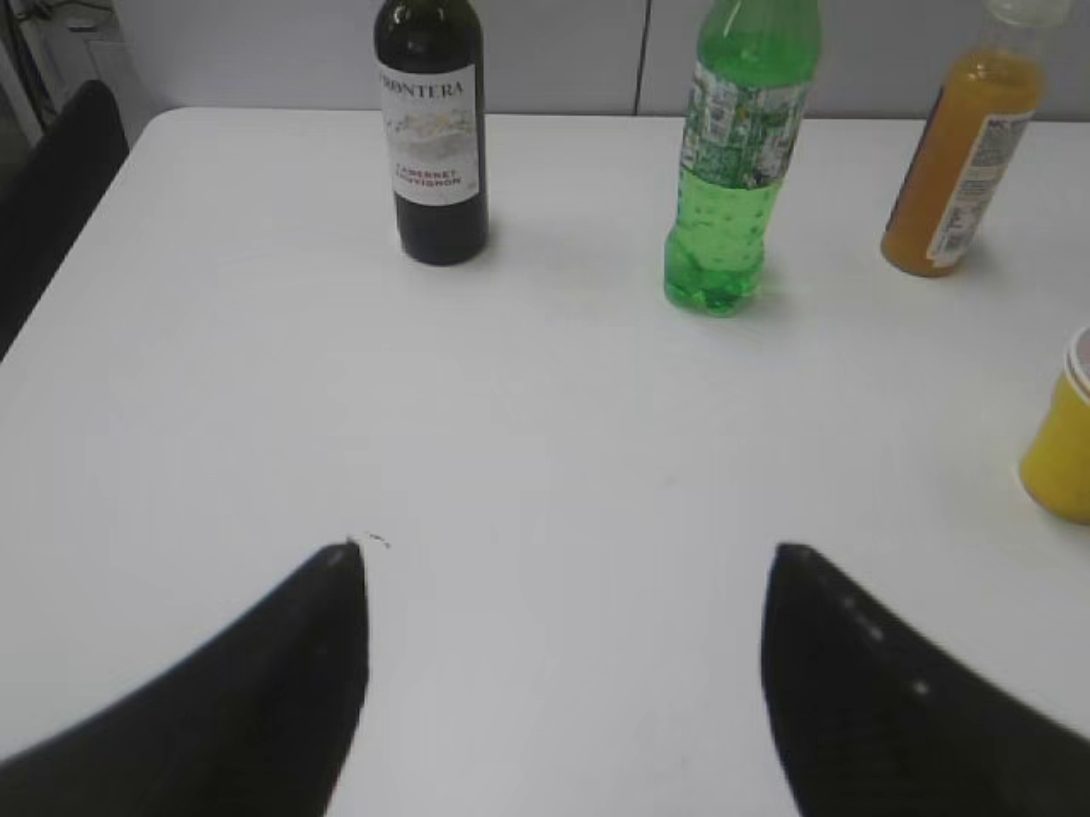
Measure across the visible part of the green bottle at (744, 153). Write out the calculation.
Real size ~ 5.8 cm
Endpoints: (681, 143), (789, 161)
Apparent size = sqrt((789 - 681)**2 + (161 - 143)**2) = 109 px
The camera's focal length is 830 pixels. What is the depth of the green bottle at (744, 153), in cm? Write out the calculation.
Distance from the camera = focal length * real size / apparent size = 830 * 5.8 / 109 = 44.2 cm
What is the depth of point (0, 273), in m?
0.515
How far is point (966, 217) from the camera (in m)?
0.513
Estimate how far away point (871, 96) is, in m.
0.684
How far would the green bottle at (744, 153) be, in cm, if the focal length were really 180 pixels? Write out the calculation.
Distance from the camera = focal length * real size / apparent size = 180 * 5.8 / 109 = 9.6 cm
